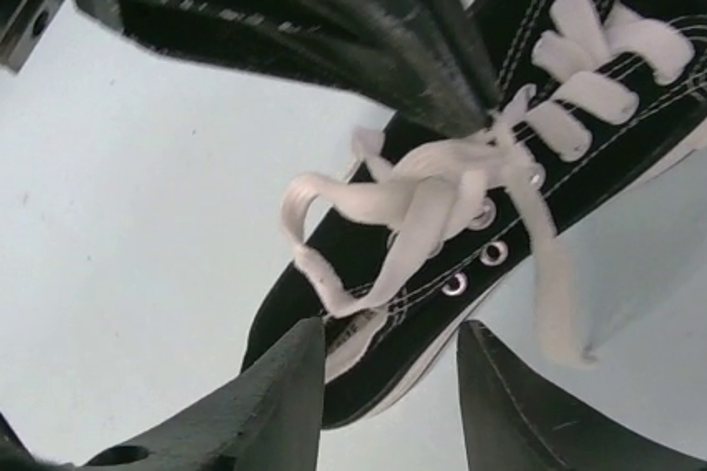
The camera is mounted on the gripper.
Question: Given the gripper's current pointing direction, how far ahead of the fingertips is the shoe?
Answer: 8.8 cm

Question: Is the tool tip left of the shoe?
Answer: yes

